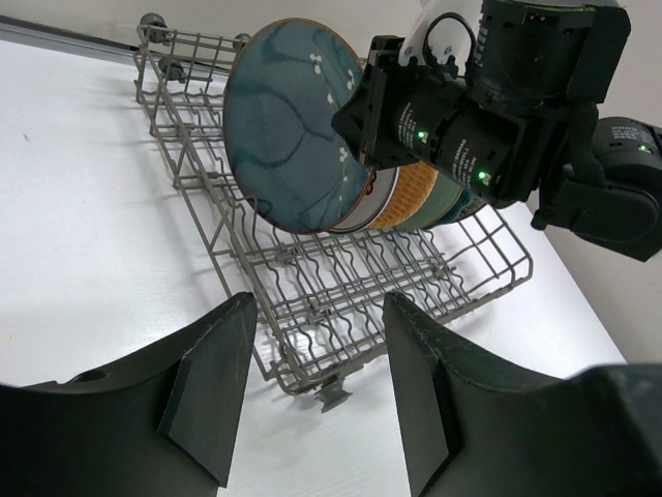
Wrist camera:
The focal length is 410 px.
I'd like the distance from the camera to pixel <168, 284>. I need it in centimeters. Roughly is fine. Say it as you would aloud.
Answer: Forty-one centimetres
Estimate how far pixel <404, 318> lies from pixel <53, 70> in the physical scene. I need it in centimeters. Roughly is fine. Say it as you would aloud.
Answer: Fifty-six centimetres
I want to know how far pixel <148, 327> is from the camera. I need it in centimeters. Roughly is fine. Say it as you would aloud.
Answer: Thirty-seven centimetres
